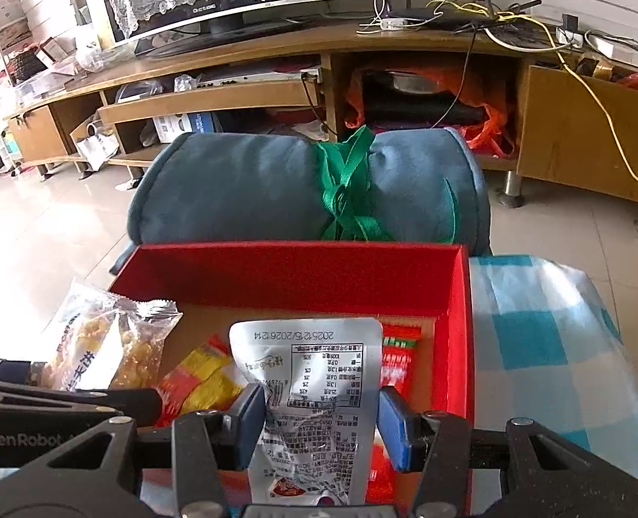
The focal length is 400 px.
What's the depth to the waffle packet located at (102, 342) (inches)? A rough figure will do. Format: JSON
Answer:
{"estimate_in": 7}
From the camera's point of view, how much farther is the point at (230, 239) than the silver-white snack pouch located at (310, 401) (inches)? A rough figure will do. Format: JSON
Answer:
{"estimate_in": 8}
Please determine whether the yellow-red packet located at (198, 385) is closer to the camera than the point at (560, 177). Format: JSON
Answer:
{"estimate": true}
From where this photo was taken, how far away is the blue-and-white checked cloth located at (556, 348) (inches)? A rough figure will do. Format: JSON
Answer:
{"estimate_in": 11}
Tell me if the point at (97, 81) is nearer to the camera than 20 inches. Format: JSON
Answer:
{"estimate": false}
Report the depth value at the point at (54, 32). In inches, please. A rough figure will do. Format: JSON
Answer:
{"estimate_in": 49}
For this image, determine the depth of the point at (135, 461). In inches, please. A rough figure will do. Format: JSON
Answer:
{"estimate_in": 3}
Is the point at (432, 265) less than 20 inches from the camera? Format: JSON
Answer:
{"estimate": true}
